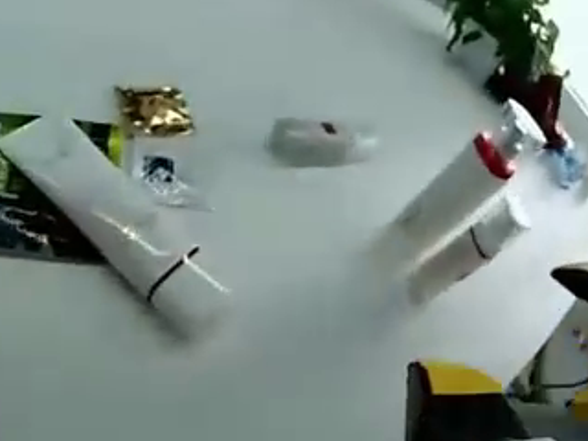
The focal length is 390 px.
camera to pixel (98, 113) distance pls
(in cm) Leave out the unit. 27.5
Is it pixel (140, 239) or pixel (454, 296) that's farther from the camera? pixel (454, 296)
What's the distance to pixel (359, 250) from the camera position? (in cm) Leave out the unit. 33.3
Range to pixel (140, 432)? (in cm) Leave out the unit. 17.6
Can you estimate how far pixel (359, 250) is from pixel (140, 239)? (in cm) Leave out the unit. 18.9
